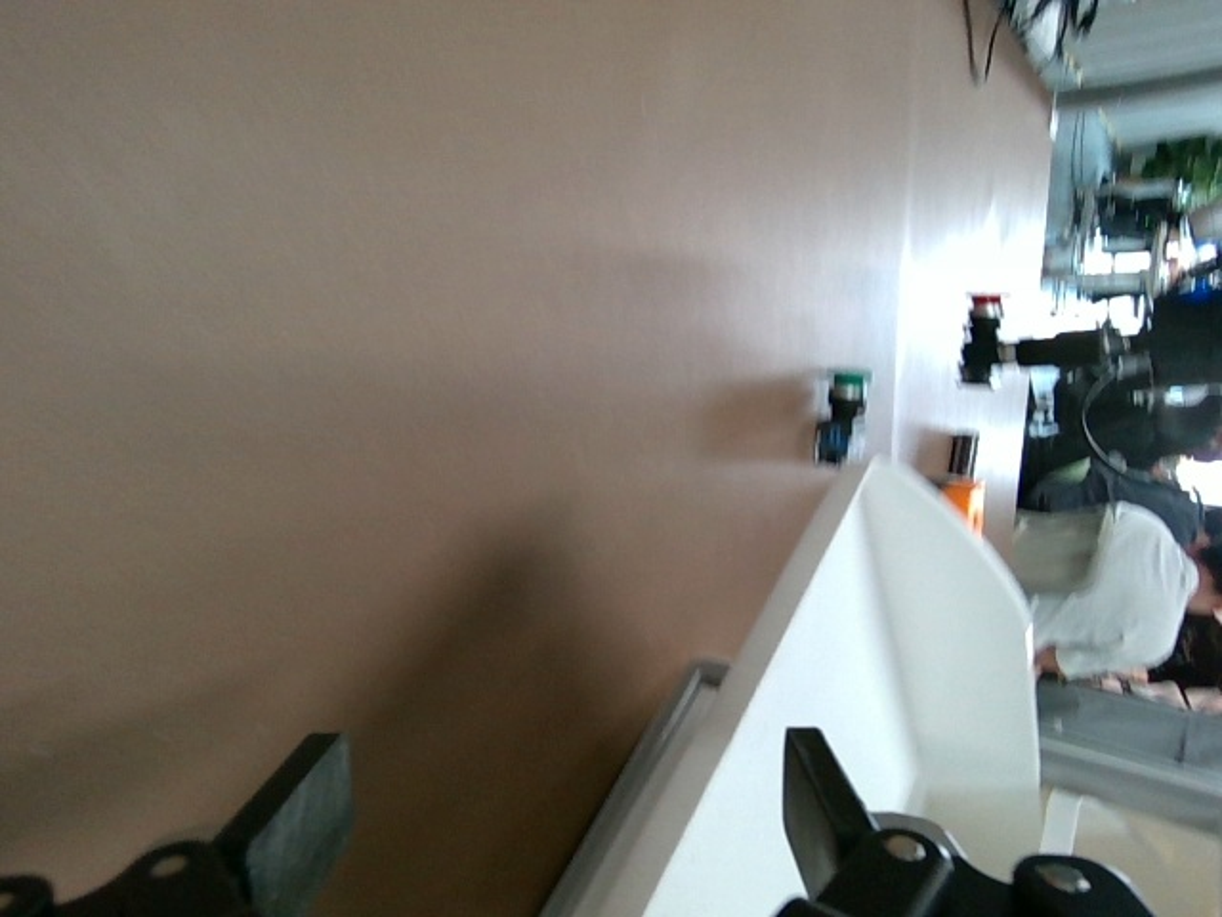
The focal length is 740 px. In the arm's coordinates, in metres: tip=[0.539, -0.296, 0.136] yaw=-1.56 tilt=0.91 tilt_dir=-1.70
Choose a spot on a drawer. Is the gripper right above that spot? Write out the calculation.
Drawer: pixel (898, 650)
Spot straight below the gripper: (264, 607)
Error right in the image ≈ 0.248 m
Error up in the image ≈ -0.074 m
Image right, in the arm's axes = (cos(yaw), sin(yaw)) = (cos(-1.56), sin(-1.56)) = (0.011, -1.000)
Image up, in the arm's axes = (-sin(yaw), cos(yaw)) = (1.000, 0.011)
Move = error right × image right + error up × image up = 0.248 × (0.011, -1.000) + (-0.074) × (1.000, 0.011) = (-0.071, -0.249) m
Goal = tip + move = (0.539, -0.296) + (-0.071, -0.249) = (0.468, -0.545) m
Length of the move = √((-0.071)² + (-0.249)²) = 0.259 m
Lined up (within 0.02 m)? 0.259 ≥ 0.02, so no
